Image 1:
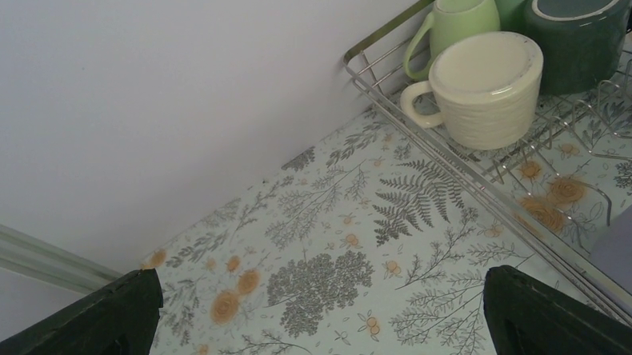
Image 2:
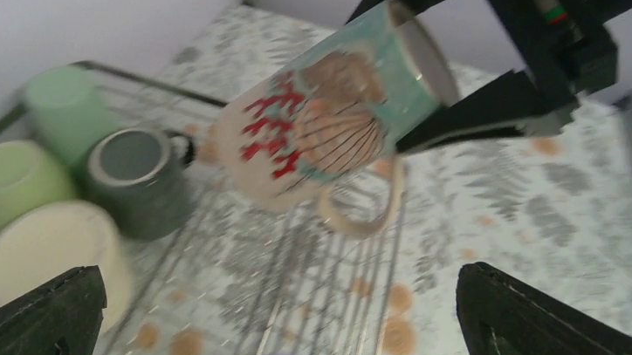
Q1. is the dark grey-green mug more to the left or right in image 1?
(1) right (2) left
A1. (1)

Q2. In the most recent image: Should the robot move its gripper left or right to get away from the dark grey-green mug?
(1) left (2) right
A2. (2)

